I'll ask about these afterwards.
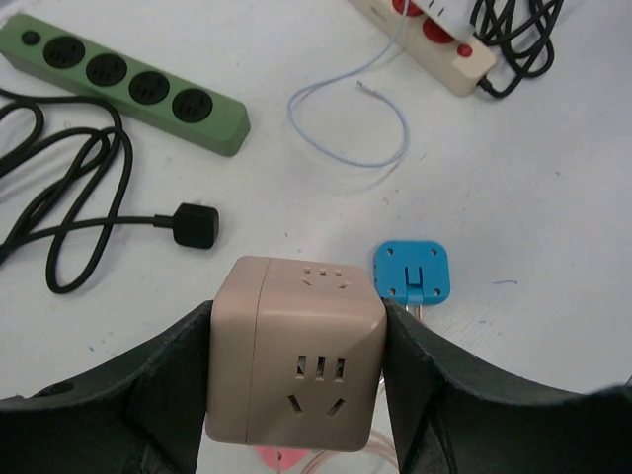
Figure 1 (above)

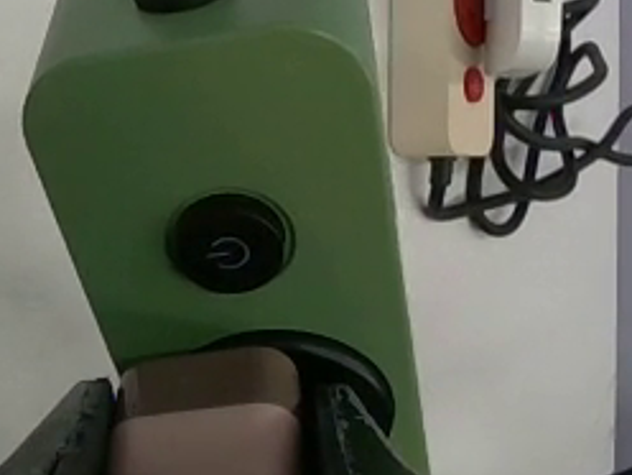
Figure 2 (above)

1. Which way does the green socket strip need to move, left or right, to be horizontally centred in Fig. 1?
right
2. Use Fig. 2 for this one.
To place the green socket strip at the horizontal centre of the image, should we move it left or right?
right
